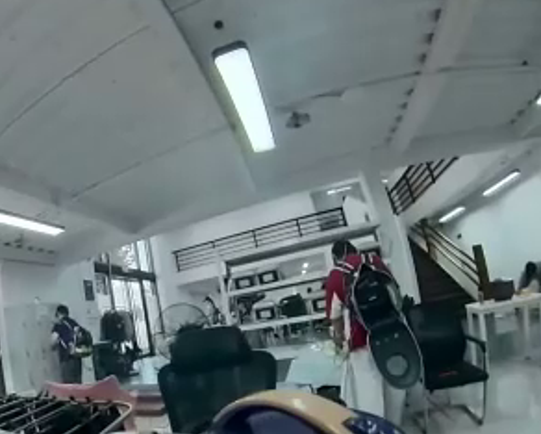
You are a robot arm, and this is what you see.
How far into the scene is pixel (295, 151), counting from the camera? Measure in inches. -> 140.1 inches.
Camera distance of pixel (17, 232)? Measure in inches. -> 116.2 inches.
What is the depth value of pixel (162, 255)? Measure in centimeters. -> 538.7 centimeters.
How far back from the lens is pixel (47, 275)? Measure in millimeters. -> 3734 millimeters.
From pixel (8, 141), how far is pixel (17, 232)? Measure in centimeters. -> 210.3 centimeters.
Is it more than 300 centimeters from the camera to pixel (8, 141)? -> No.
